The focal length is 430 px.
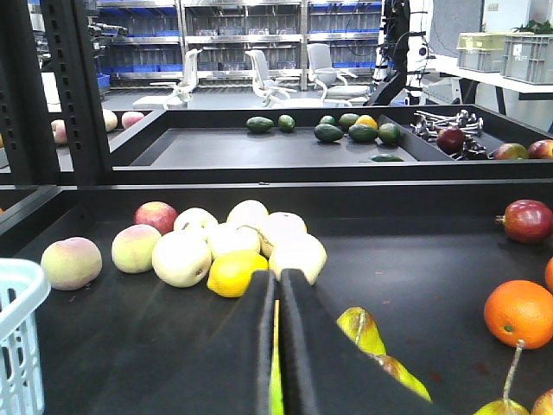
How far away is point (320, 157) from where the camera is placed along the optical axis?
1.23 metres

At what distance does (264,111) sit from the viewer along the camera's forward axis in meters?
1.60

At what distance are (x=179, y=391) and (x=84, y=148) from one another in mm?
870

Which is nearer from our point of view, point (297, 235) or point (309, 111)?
point (297, 235)

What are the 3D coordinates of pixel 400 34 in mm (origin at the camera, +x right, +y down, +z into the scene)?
(677, -858, 2301)

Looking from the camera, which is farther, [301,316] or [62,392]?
[62,392]

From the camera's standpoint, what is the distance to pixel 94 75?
34.16 inches

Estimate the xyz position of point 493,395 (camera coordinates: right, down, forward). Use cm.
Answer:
(22.7, 20.8, 44.4)

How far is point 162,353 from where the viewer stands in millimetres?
516

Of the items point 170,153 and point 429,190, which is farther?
point 170,153

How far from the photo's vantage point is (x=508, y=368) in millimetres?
479

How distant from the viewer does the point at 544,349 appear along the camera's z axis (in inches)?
19.96

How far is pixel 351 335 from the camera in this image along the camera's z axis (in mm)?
424

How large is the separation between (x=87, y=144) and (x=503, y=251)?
30.95 inches

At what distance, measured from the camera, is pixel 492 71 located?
2.58 metres

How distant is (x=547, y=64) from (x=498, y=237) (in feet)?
5.52

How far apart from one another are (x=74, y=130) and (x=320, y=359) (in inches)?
34.24

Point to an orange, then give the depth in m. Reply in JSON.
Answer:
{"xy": [518, 314], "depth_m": 0.482}
